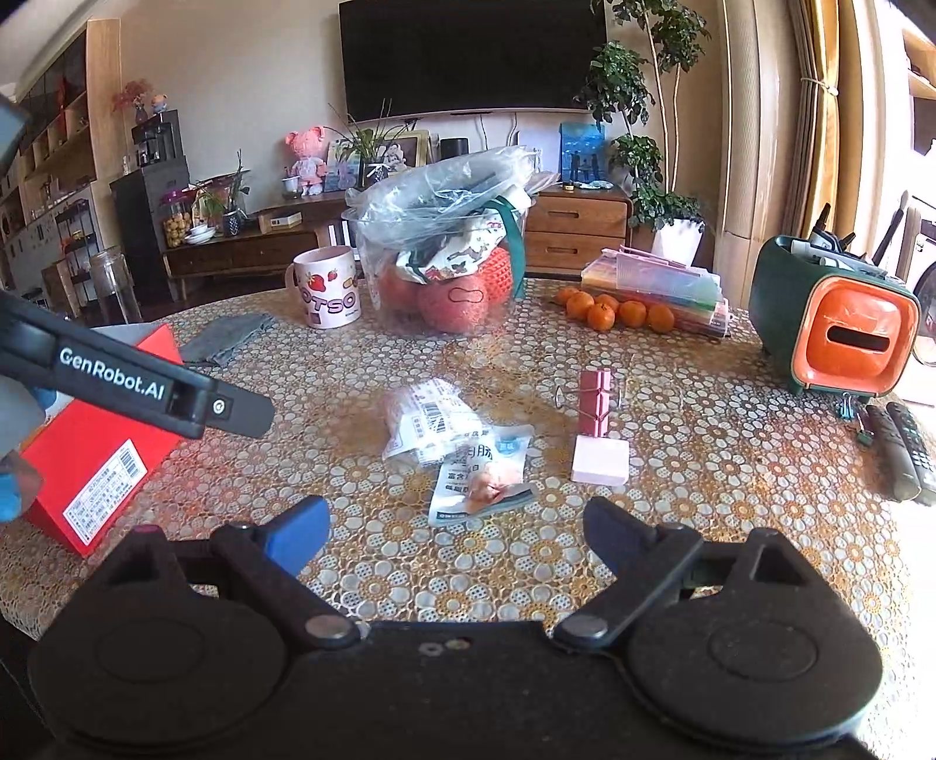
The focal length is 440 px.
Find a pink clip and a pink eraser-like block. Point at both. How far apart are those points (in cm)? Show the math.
Pink clip: at (592, 381), depth ≈ 32.8 cm
Pink eraser-like block: at (602, 460), depth ≈ 30.7 cm
Gap across the image ≈ 5.9 cm
Depth gap = 32.8 - 30.7 = 2.1 cm
Total distance = sqrt(gap across the image^2 + depth gap^2) = sqrt(5.9^2 + 2.1^2) = 6.3 cm
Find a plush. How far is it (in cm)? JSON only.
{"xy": [310, 146], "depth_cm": 185.6}
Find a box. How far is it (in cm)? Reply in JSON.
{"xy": [92, 458], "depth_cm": 25.9}
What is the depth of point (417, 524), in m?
0.284
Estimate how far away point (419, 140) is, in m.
1.784
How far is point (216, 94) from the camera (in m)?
1.776
